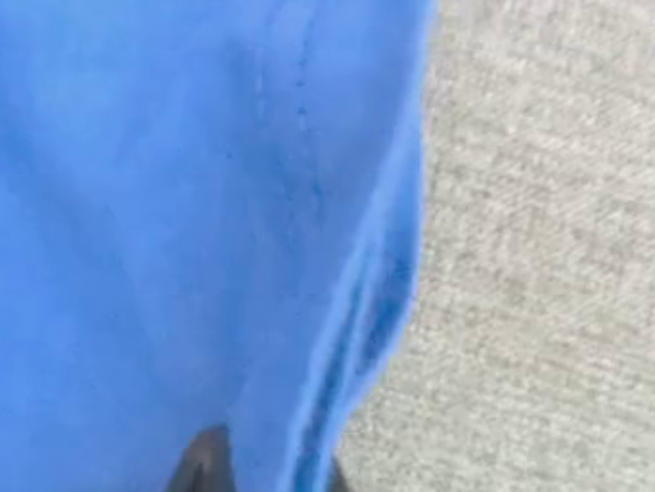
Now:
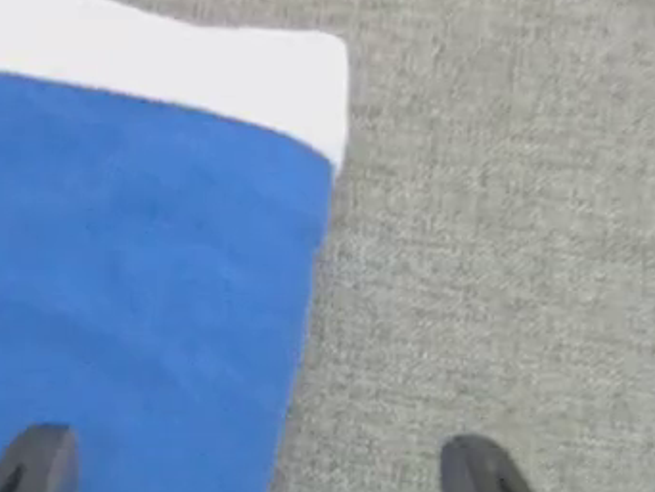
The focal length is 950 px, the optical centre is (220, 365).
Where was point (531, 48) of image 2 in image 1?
out of view
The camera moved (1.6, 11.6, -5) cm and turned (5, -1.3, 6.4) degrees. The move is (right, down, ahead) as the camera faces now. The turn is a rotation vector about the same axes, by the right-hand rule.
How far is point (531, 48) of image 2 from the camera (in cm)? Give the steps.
In image 1: out of view, so can't triangulate
Depth by eye ≈ 14.7 cm
